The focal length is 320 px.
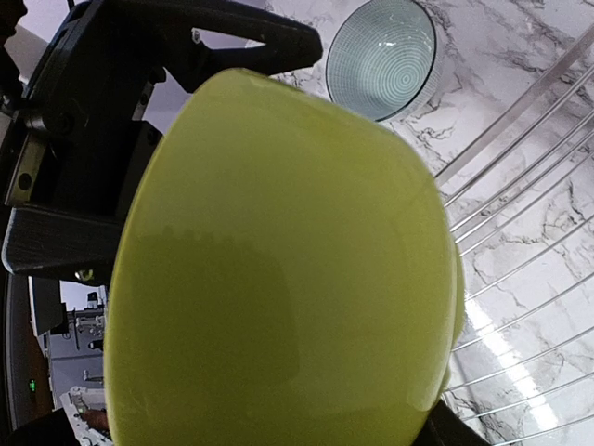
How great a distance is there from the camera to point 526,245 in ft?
0.609

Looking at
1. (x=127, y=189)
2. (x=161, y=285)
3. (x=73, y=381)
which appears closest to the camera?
(x=161, y=285)

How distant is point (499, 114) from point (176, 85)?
1.941 feet

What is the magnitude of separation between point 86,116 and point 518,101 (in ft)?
0.868

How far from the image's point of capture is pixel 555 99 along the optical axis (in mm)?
162

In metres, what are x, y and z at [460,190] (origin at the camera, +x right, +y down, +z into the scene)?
(0.136, -0.024, 0.229)

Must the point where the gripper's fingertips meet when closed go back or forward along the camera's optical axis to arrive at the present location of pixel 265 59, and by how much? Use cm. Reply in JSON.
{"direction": "forward", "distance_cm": 1.8}

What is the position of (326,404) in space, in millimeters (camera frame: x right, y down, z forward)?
(7, 33, 51)

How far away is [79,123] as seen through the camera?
92 millimetres

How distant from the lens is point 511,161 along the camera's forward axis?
7.65 inches

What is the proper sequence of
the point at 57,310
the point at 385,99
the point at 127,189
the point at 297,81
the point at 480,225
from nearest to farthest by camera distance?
the point at 127,189 < the point at 480,225 < the point at 385,99 < the point at 297,81 < the point at 57,310

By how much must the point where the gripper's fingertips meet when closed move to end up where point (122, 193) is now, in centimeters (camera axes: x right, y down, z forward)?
(-7.1, -6.2, 2.5)

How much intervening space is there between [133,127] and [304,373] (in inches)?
4.75

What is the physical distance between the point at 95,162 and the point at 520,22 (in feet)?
0.973

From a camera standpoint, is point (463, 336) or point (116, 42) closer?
point (116, 42)

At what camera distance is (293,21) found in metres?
0.092

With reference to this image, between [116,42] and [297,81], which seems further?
[297,81]

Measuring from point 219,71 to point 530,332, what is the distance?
25.8 centimetres

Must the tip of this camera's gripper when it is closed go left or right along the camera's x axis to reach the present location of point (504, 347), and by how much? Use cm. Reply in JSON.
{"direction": "right", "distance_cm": 16.1}

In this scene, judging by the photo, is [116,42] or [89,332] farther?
[89,332]

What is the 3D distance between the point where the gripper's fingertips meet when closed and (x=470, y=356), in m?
0.197

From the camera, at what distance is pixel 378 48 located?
0.862 feet

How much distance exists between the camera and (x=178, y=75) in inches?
5.01

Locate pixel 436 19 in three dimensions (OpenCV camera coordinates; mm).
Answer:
(135, -183, 232)

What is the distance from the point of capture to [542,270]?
0.573 ft

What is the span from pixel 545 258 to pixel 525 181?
0.057m

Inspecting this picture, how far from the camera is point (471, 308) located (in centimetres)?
21.9
